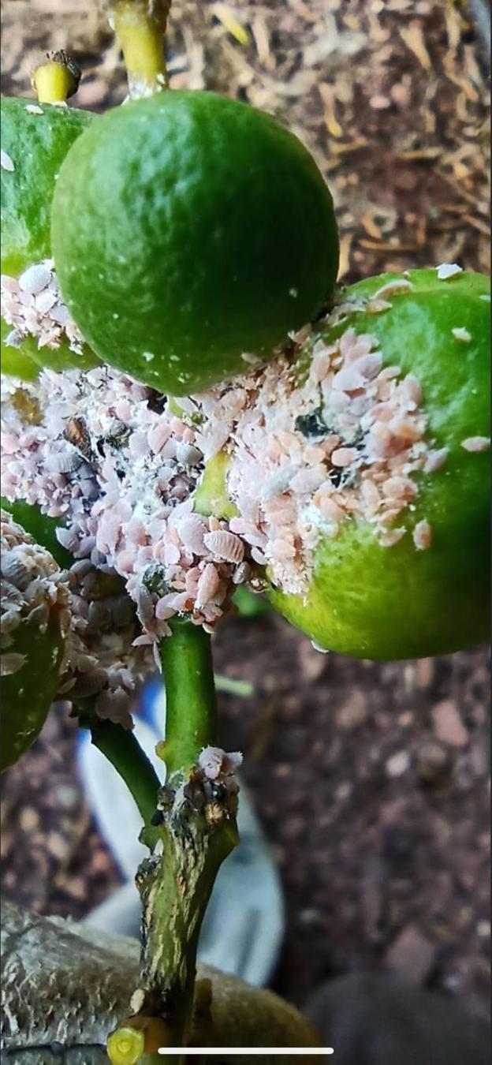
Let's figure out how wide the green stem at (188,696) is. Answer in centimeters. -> 0.5
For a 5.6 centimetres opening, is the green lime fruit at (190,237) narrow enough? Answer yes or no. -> Yes
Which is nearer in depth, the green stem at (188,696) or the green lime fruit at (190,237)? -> green lime fruit
